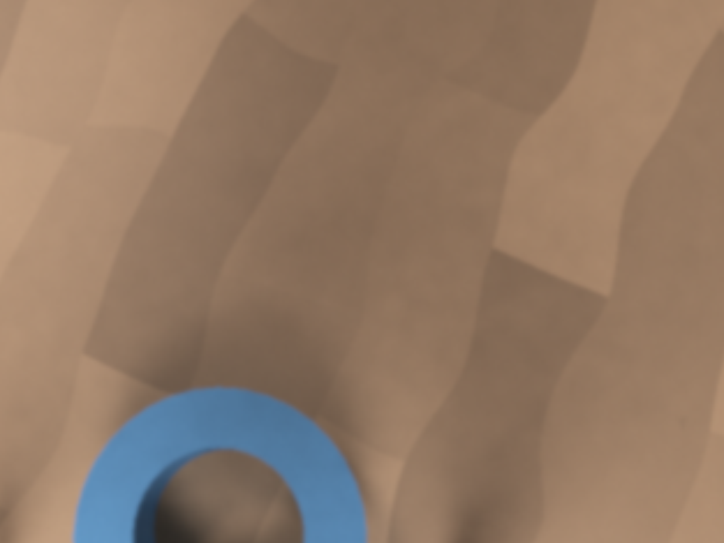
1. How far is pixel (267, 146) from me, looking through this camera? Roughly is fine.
Around 18 cm.
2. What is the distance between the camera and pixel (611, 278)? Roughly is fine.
It's roughly 18 cm from the lens.
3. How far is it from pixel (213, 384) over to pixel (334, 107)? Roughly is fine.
~7 cm
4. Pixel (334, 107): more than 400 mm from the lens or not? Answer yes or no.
No
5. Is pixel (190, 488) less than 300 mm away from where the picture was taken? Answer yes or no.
Yes
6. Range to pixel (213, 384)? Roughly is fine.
Its depth is about 17 cm.
